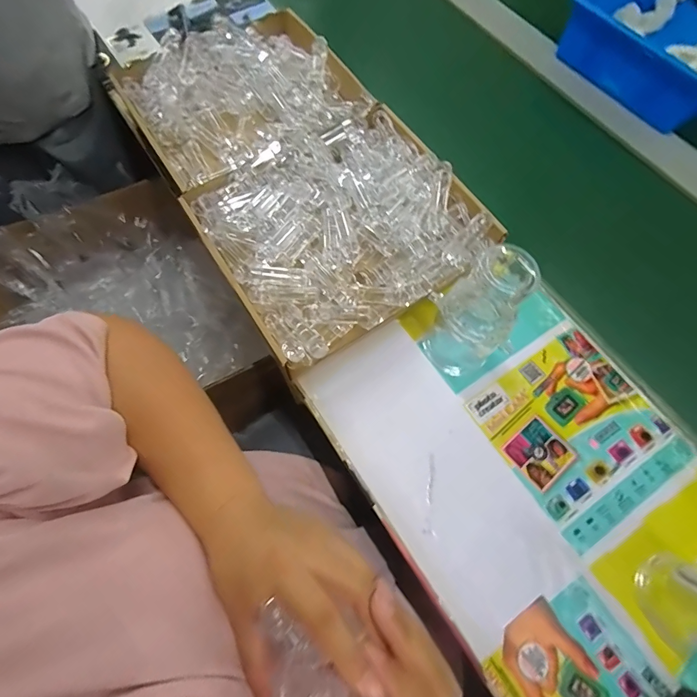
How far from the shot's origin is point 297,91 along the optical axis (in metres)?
0.608

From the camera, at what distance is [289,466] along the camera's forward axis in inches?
21.95

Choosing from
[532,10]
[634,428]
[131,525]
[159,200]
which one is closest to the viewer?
[131,525]

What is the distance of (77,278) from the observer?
0.647m

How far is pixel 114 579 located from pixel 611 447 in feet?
1.587

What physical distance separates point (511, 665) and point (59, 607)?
15.14 inches

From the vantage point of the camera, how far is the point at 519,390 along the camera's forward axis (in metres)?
0.468

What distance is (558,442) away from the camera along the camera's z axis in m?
0.449

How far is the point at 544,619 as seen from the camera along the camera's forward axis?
15.16 inches

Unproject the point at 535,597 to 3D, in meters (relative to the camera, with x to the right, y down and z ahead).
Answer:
(0.184, 0.244, 0.390)

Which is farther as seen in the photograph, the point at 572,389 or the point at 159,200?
the point at 159,200

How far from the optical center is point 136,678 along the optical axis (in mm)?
191

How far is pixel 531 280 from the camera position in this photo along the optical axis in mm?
327

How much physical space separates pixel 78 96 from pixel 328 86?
16.66 inches

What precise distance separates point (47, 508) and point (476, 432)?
0.383 metres

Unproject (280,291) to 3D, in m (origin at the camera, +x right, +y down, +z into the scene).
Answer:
(-0.080, -0.067, 0.472)

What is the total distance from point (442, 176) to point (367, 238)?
0.400ft

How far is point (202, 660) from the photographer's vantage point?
217 millimetres

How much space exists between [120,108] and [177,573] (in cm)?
72.3

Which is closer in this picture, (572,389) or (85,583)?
(85,583)

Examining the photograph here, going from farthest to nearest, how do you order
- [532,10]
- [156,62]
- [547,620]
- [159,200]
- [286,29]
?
[532,10] → [159,200] → [286,29] → [156,62] → [547,620]

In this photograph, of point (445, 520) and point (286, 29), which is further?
point (286, 29)

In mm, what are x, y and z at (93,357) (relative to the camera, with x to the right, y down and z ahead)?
(-183, 7, 286)
